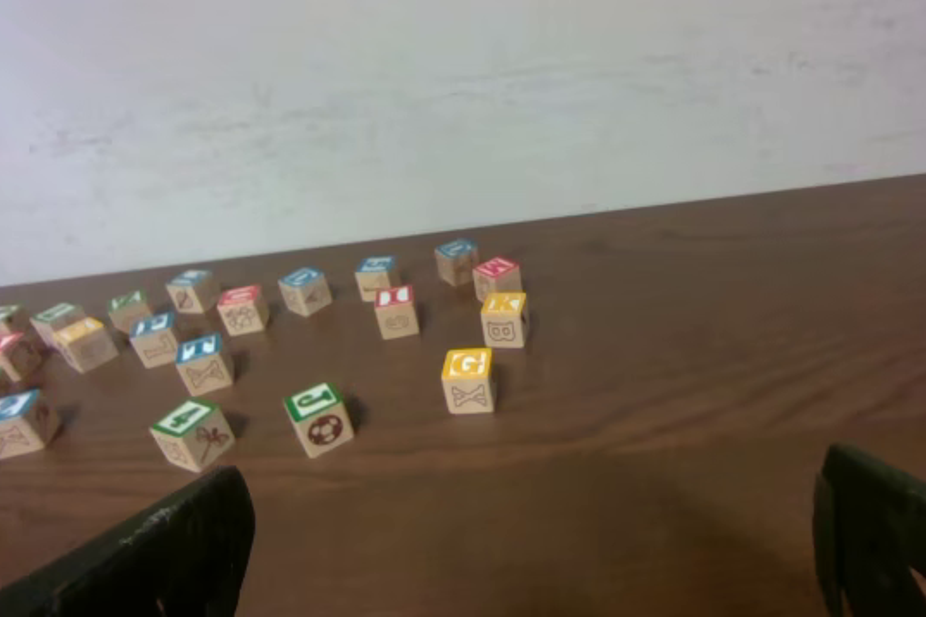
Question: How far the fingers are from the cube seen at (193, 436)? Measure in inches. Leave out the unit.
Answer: 12.3

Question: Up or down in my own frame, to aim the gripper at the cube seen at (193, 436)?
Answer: down

